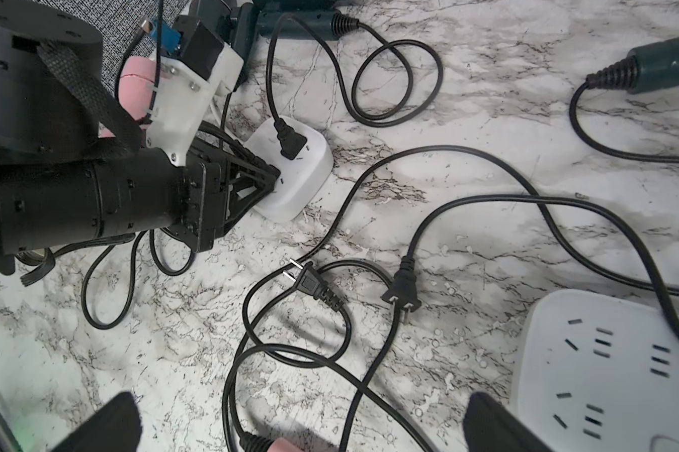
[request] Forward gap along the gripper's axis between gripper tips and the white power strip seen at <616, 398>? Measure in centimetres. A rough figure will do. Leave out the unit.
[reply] 7
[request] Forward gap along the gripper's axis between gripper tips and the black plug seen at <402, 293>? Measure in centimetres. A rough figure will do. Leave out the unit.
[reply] 15
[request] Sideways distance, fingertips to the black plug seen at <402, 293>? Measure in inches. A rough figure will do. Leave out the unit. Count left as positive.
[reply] -3
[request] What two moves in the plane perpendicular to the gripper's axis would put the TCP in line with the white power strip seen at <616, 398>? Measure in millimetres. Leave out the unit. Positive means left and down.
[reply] (-176, 79)
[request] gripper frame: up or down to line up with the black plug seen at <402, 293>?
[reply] down
